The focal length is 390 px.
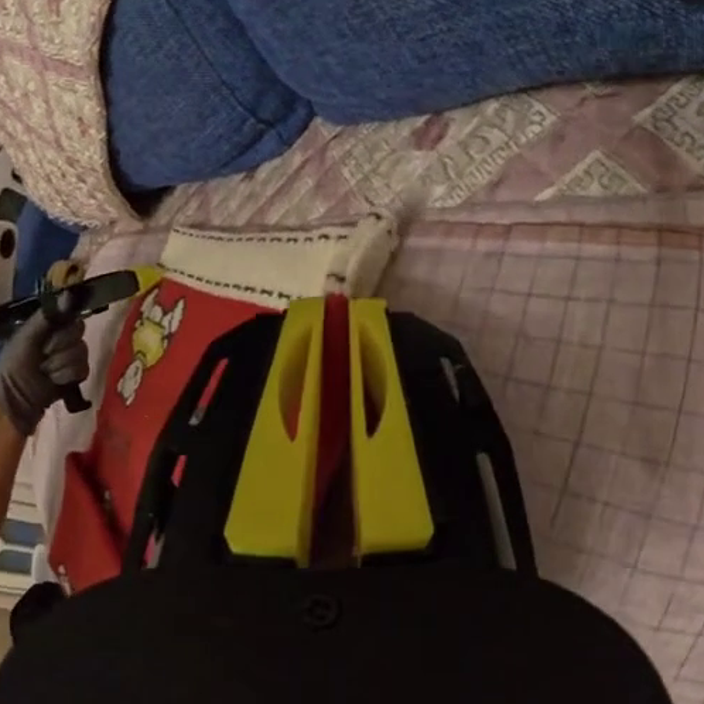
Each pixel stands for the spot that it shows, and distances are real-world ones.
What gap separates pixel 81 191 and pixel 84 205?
73 millimetres

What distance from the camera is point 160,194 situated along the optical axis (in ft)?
2.017

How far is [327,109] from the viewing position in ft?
1.046

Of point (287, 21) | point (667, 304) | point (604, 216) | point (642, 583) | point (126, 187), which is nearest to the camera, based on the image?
point (642, 583)

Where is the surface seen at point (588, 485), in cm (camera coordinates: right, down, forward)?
(10.0, 5.9, 14.7)

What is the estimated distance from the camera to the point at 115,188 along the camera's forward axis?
0.497 metres

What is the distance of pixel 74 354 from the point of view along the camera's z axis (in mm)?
373

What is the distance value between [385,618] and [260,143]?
0.443 m

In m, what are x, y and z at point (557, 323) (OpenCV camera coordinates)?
(0.098, -0.012, 0.173)

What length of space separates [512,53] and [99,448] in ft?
1.876

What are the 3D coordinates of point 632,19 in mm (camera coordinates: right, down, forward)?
(121, -135, 102)

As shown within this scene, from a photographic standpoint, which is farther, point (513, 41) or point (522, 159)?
point (522, 159)

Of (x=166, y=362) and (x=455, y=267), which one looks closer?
(x=455, y=267)

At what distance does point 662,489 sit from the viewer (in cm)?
12.7

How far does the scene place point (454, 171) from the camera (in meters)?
0.239

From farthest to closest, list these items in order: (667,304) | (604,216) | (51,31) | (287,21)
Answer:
(51,31) → (287,21) → (604,216) → (667,304)

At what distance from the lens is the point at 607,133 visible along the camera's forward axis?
174 mm

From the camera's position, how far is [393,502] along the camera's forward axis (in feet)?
0.223

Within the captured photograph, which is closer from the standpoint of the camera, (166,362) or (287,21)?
(287,21)

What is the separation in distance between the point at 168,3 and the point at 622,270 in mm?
424

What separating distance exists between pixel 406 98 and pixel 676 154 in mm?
172

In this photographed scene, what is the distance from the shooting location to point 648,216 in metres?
0.153
